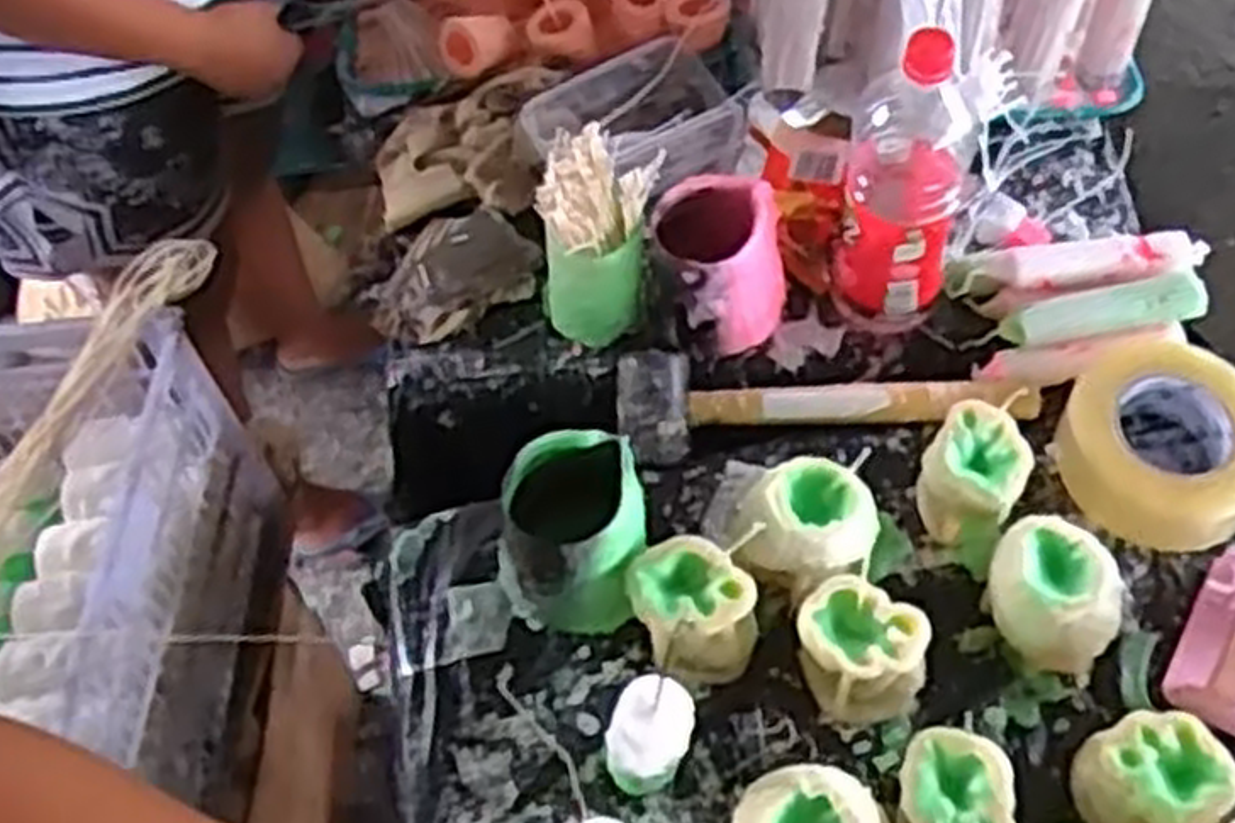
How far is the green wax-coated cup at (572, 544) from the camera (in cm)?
77.6
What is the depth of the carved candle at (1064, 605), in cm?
77.0
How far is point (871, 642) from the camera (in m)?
0.72
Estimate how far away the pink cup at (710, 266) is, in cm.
89.6
